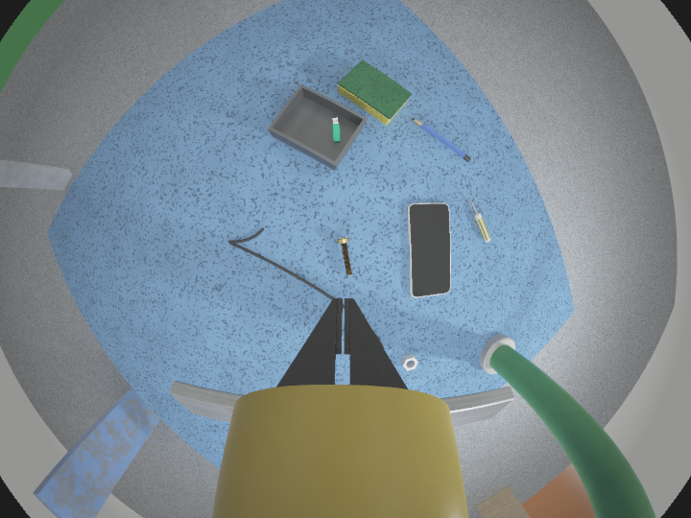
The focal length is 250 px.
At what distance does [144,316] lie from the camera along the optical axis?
1.261 ft

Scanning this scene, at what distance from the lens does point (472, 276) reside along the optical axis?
1.407ft

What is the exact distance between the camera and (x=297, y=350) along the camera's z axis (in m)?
0.419

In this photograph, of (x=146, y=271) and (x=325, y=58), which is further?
(x=146, y=271)

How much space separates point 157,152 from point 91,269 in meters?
0.306

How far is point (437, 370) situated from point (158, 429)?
1.805 m

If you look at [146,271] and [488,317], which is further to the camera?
[488,317]

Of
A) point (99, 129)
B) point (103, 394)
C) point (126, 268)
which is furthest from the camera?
point (103, 394)

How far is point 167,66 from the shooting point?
817mm

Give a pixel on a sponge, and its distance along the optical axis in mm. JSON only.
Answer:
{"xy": [373, 91], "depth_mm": 339}

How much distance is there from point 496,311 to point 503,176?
10.53 inches

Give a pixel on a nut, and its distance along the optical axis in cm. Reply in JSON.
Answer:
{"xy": [411, 364], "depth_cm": 43.6}

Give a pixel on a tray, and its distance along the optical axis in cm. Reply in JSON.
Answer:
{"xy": [317, 126], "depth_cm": 36.7}

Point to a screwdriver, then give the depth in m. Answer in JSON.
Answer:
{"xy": [481, 223], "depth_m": 0.403}

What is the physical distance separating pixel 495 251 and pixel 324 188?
33.6 cm

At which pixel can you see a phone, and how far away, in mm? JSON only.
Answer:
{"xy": [429, 248], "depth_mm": 405}

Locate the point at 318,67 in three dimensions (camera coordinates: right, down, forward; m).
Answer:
(-0.048, -0.333, 0.353)

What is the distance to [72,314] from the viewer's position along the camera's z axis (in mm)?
933

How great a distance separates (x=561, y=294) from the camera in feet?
1.519

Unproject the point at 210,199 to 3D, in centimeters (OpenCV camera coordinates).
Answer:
(-22.2, -9.9, 37.0)

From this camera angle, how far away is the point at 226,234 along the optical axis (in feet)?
1.249

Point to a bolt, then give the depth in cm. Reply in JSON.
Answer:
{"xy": [345, 254], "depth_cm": 38.9}

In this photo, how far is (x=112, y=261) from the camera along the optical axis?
363 mm
